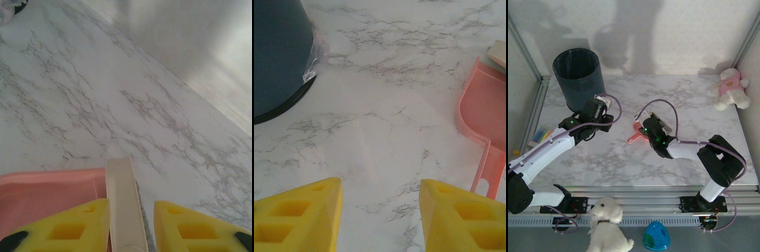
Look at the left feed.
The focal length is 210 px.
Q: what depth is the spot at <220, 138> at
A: 16.3 in
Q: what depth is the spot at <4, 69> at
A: 9.8 in
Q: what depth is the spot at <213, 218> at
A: 2.8 in
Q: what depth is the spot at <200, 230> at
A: 2.8 in
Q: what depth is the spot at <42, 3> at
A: 14.4 in
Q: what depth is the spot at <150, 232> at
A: 8.9 in
